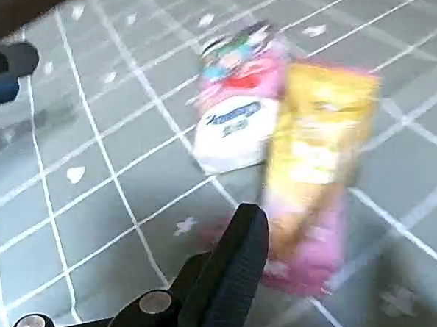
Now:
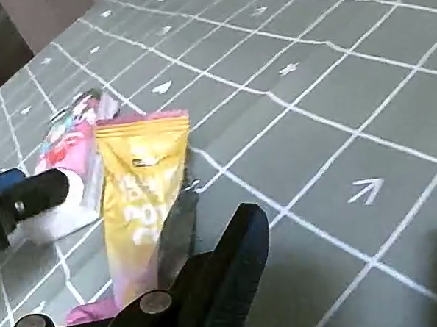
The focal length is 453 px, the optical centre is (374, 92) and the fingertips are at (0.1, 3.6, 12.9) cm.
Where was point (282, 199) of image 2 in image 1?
out of view
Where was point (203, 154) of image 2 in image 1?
[385, 107]
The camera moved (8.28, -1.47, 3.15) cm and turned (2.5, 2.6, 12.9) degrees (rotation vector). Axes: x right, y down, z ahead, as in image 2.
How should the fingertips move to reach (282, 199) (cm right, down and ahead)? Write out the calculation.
In image 1: out of view, so can't triangulate
Estimated depth ≈ 18.5 cm
Right of the camera ≈ -3.9 cm
Down from the camera ≈ 4.5 cm
From the fingertips = (right, down, depth) − fingertips = (-3.9, 4.5, 18.5) − (0.1, 3.6, 12.9) = (-4.0, 0.9, 5.6) cm
Between the fingers? no
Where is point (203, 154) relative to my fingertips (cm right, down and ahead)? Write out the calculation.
In image 1: (385, 107)
Lens distortion: large, but it has little effect on this depth
Without the rotation = (385, 107) rotated by (-2.5, -2.6, -12.9) degrees = (370, 126)
Shift in x = 370 − 203 = 167 px
Pixels from centre = 370 − 374 = -4 px
Depth = (focal length × move right − pixels from centre × move ahead) ÷ shift = (453 × 8.28 − (-4) × 3.15) ÷ 167 = (3750.84 − (-12.6)) ÷ 167 = 3763.44 ÷ 167 = 22.5 cm
Right of the camera ≈ -9.0 cm
Down from the camera ≈ 3.3 cm
From the fingertips = (right, down, depth) − fingertips = (-9.0, 3.3, 22.5) − (0.1, 3.6, 12.9) = (-9.1, -0.3, 9.6) cm
Between the fingers? no
